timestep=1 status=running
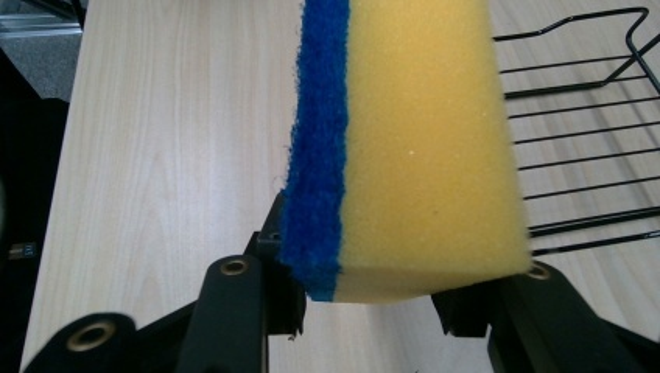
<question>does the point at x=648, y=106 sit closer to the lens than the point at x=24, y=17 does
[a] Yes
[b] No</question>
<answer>[a] Yes</answer>
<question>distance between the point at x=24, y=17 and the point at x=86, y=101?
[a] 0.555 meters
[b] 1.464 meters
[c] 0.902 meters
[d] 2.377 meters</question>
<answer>[b] 1.464 meters</answer>
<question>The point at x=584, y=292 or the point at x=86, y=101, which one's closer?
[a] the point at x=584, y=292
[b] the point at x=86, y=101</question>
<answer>[a] the point at x=584, y=292</answer>
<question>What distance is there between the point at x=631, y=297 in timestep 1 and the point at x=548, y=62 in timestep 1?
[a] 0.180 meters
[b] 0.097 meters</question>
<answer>[a] 0.180 meters</answer>
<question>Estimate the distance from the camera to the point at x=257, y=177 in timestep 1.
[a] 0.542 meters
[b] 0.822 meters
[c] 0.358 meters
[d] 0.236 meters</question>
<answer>[d] 0.236 meters</answer>
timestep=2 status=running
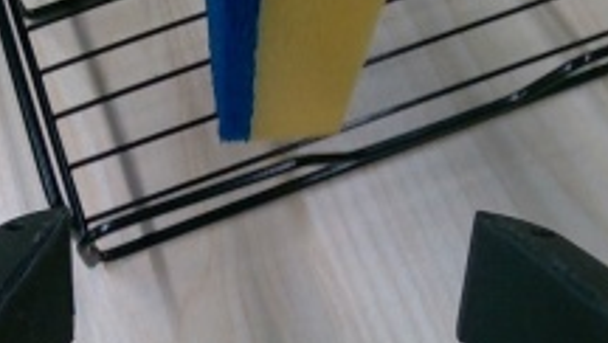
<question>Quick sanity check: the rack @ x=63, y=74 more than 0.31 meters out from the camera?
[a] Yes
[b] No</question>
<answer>[b] No</answer>
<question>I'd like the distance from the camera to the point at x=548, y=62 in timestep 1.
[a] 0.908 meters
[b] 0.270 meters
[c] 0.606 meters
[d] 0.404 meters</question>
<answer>[b] 0.270 meters</answer>
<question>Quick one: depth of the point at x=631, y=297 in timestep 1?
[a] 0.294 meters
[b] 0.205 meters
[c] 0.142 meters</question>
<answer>[b] 0.205 meters</answer>
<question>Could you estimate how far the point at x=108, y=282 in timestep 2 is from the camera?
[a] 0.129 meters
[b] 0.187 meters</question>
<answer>[b] 0.187 meters</answer>
